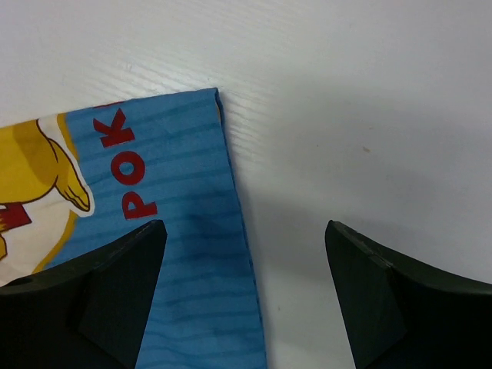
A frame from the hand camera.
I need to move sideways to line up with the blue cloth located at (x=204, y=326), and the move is 2.3 cm left.
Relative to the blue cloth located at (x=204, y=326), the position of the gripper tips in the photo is higher.
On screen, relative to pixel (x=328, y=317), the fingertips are higher.
